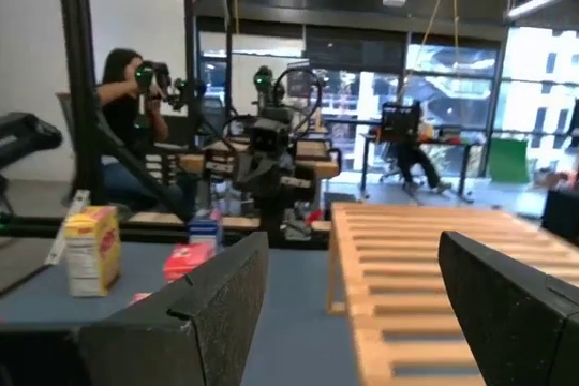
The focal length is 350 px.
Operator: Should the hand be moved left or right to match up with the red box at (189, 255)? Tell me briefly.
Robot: Left, no doubt.
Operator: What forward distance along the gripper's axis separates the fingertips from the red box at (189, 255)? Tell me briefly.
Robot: 25.3 cm.
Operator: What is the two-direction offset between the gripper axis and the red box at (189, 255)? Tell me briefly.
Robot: Move 17.5 cm to the left and 15.9 cm down.
